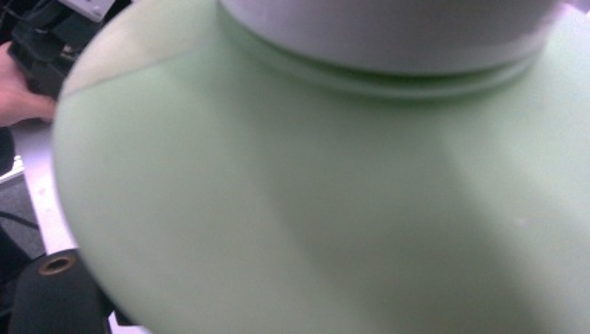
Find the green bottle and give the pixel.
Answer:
[313,195]

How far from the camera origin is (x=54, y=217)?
25.8 cm

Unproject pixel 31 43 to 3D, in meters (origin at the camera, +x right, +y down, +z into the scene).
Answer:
(-0.210, -0.099, 0.240)

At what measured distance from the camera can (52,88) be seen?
0.259 meters

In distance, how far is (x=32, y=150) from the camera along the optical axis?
0.295 m

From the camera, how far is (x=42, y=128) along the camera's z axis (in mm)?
311

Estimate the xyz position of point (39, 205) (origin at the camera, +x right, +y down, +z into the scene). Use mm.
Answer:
(-224, 33, 264)

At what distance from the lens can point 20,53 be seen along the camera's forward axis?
24.7 cm

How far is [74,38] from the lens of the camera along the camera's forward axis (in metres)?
0.250

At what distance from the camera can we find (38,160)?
0.289 metres

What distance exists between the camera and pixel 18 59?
0.817 ft
